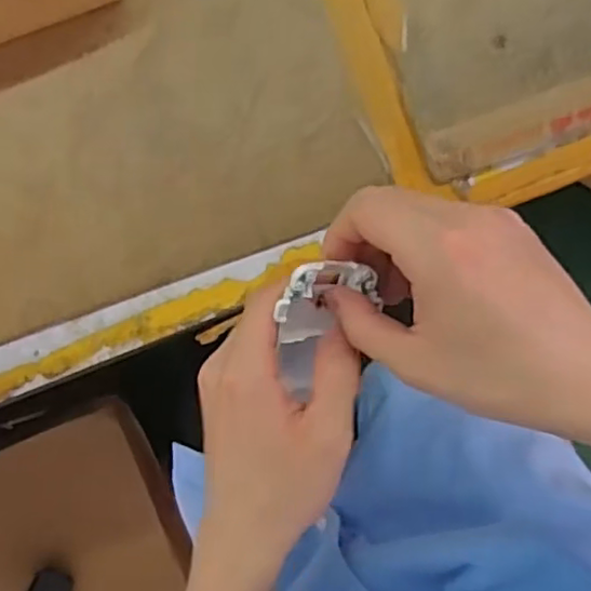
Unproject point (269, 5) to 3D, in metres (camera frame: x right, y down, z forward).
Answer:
(-0.019, -0.183, 0.437)

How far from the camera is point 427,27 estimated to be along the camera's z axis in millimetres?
434

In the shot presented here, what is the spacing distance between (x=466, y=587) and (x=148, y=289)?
271 millimetres

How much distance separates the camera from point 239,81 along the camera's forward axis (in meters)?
0.437

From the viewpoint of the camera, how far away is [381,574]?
0.426 metres

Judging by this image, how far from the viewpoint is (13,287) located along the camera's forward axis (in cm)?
44.8

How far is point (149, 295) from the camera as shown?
45.2 cm

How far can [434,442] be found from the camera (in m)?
0.494

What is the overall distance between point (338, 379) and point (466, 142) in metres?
0.195

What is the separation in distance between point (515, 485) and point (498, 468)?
0.015 meters

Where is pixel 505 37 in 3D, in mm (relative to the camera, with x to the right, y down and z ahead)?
(123, -155, 434)

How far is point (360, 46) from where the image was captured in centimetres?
43.6

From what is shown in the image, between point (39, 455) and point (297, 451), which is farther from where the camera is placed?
point (39, 455)

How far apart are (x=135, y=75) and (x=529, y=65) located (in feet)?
0.805

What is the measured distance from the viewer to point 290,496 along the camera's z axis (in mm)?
316

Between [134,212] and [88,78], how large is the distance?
9.7 cm

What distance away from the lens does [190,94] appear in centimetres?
43.7

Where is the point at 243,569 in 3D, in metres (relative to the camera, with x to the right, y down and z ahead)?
(-0.026, 0.130, 0.319)

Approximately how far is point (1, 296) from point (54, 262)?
0.148 ft
